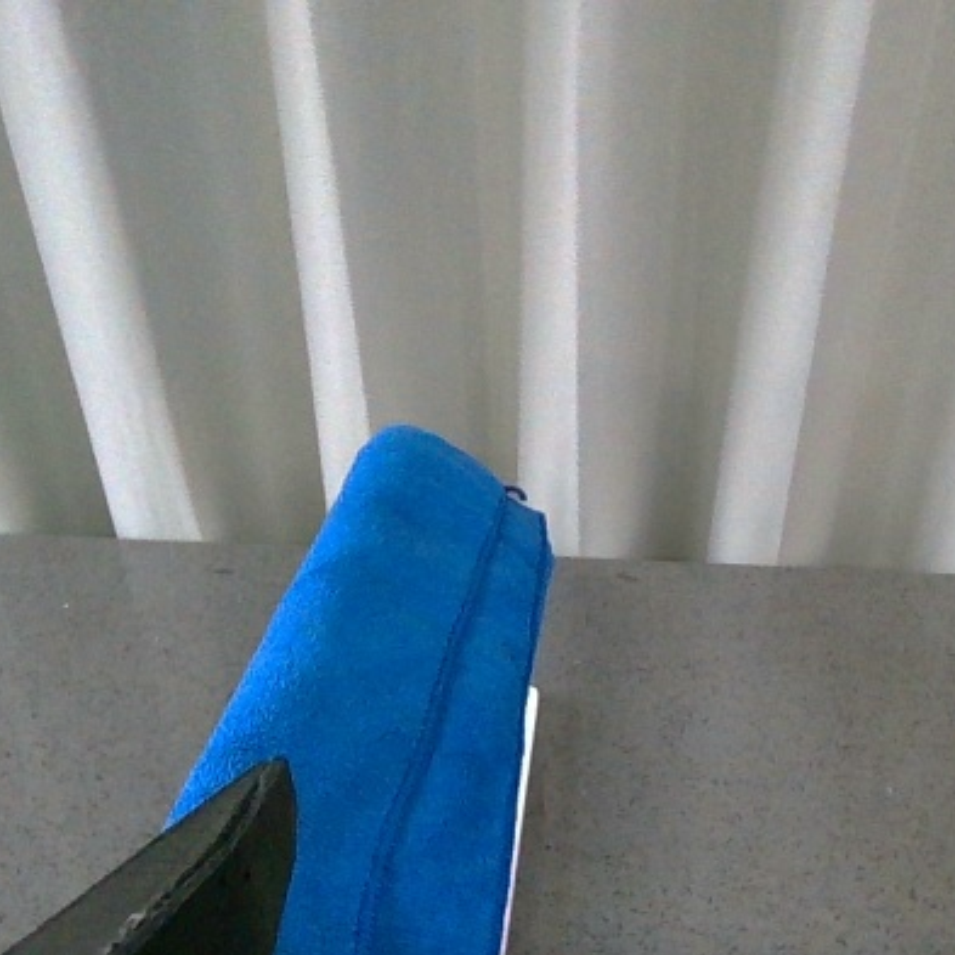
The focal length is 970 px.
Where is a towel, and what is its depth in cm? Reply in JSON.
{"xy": [385, 730], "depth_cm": 32.6}
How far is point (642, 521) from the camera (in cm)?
71.4
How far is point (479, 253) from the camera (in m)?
0.63
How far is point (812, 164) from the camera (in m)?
0.56
